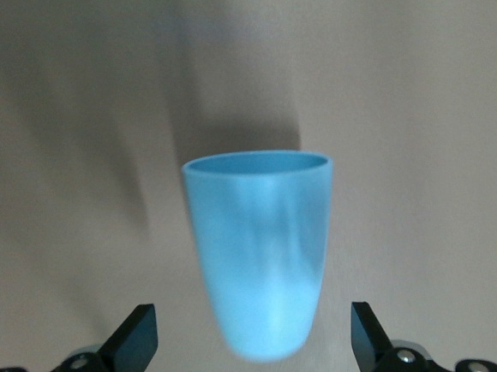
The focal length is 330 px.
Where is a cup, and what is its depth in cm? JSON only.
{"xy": [260, 203], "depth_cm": 16.0}
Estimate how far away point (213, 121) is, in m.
0.213
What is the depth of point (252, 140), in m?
0.217
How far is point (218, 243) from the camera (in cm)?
16.8
